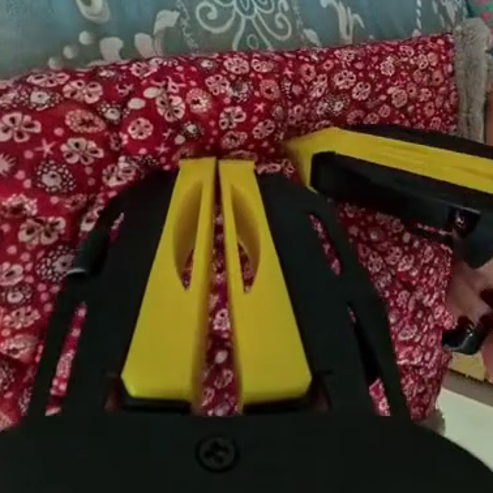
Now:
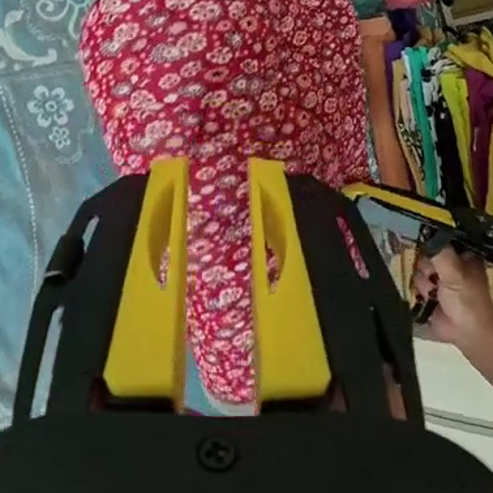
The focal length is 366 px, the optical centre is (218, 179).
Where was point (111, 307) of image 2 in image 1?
on the gripper
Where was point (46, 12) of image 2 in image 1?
[207, 20]
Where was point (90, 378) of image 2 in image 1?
on the gripper
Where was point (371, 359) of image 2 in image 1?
on the gripper
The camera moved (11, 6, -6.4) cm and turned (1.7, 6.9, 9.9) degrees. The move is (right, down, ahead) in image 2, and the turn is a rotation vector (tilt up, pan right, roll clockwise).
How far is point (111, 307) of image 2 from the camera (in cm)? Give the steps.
In image 1: it moves with the camera, so can't triangulate
Depth by eye: about 7.7 cm
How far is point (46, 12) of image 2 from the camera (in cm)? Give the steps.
In image 1: (207, 20)
Lens distortion: too large to triangulate
Depth by eye: about 30.6 cm
